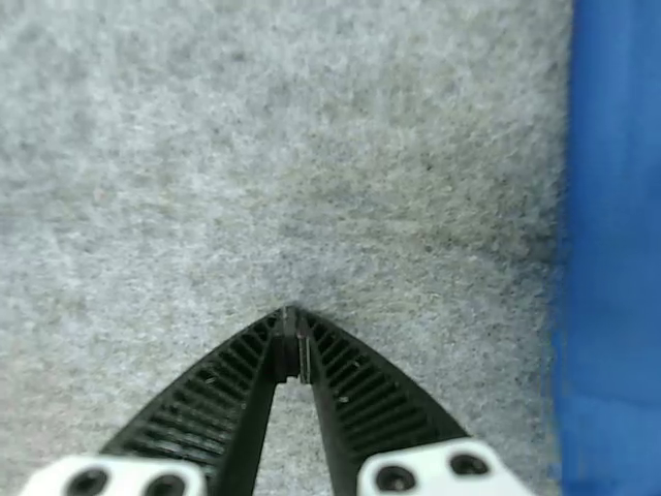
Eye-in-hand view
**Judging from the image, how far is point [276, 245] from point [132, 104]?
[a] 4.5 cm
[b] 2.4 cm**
a

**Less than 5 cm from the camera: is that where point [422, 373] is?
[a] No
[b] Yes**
a

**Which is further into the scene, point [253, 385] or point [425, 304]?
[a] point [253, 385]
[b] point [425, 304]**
b

